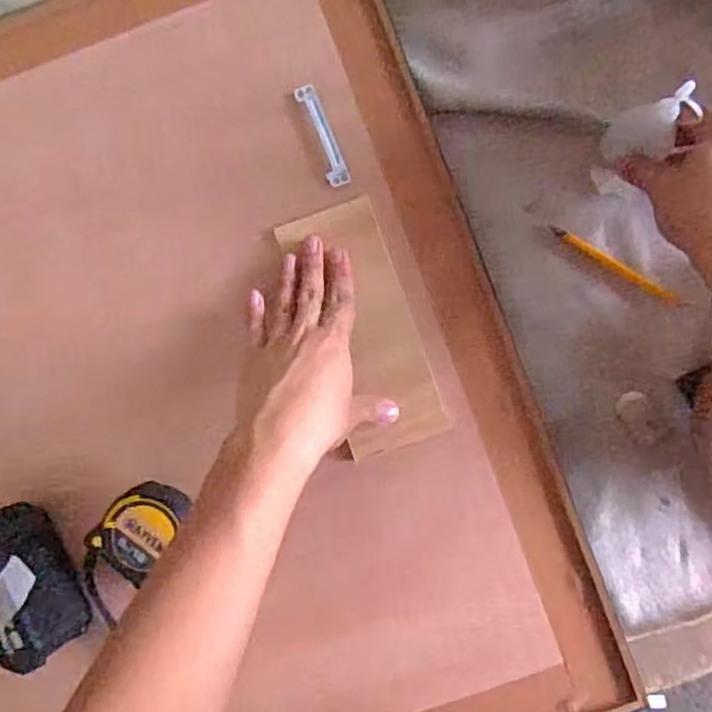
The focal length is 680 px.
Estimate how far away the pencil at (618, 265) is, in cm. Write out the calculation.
Edges: (551, 228), (674, 303)
True span across the view ≈ 11.1 cm
Apparent span = √((674 - 551)² + (303 - 228)²) = 144 px
Distance = focal length × true span / apparent span = 680 × 11.1 / 144 = 52.4 cm
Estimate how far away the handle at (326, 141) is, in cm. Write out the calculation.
Edges: (303, 86), (341, 186)
True span across the view ≈ 8.2 cm
Apparent span = √((341 - 303)² + (186 - 86)²) = 107 px
Distance = focal length × true span / apparent span = 680 × 8.2 / 107 = 52.1 cm
